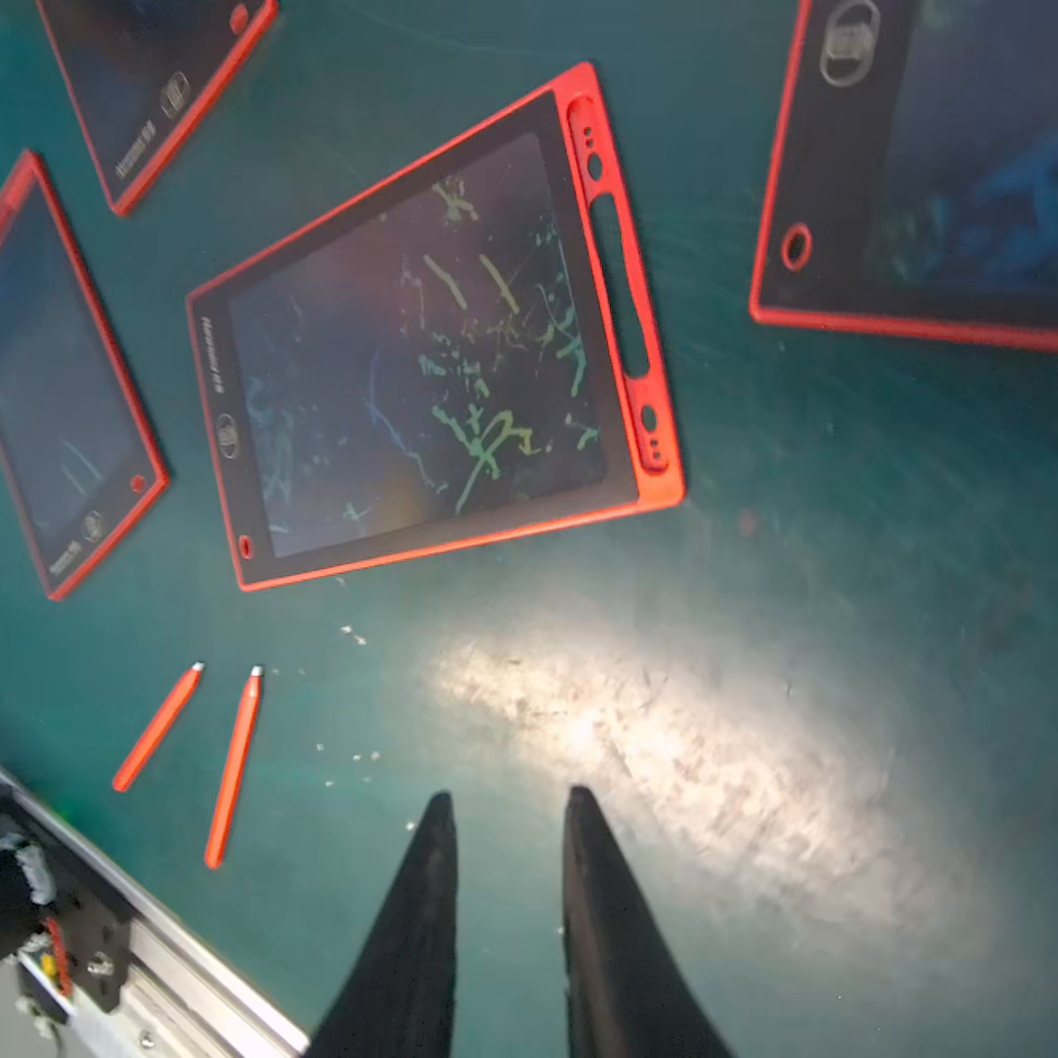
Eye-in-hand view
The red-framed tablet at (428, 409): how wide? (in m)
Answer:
Roughly 0.145 m
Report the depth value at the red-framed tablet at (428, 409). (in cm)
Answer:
Roughly 24.3 cm
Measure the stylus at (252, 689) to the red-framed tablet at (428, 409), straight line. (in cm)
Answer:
Roughly 16.7 cm
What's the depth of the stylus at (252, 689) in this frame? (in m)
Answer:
Roughly 0.300 m
